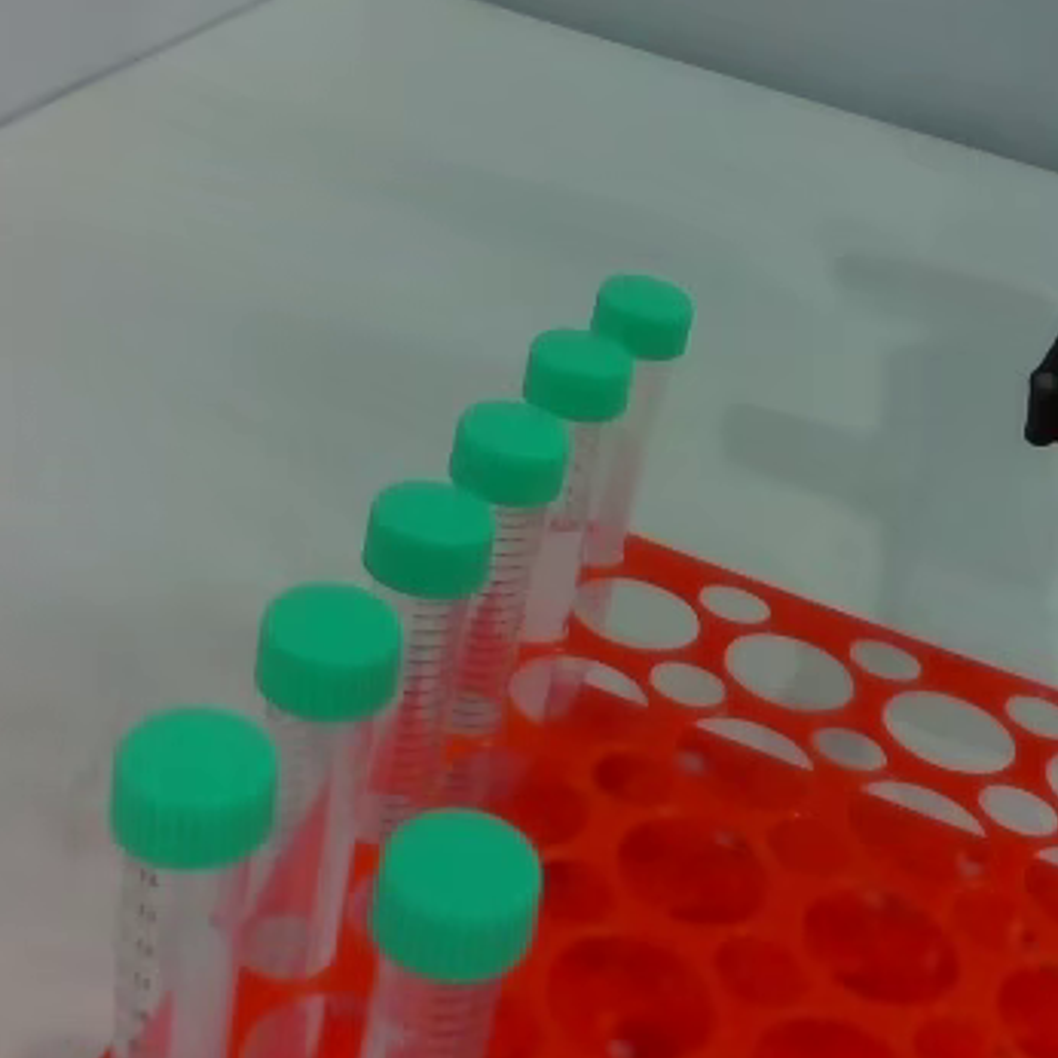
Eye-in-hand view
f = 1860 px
Prompt: Tell me the width of the round green cap @ (x=454, y=912) in the real world. Report lengths in mm. Just the number.
Response: 21

Prompt: What's the camera depth reading for the round green cap @ (x=454, y=912) (mm)? Just the number.
Response: 230

